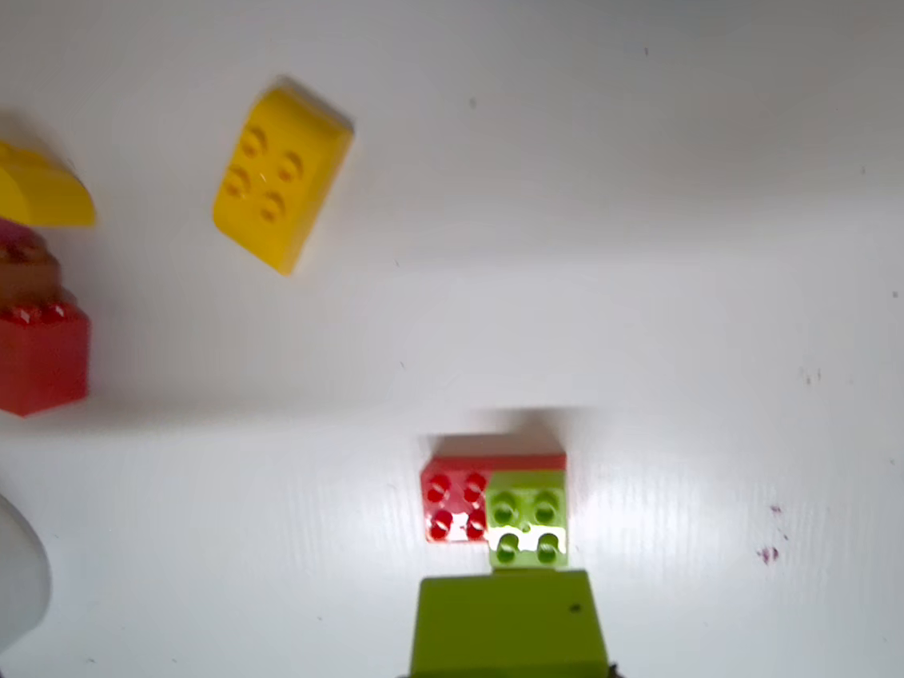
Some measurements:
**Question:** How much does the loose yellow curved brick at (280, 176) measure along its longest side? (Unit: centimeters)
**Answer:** 6.6 cm

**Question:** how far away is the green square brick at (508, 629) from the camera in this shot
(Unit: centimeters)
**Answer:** 8.9 cm

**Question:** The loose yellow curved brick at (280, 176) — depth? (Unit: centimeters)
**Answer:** 21.0 cm

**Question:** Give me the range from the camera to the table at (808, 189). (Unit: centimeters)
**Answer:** 21.1 cm

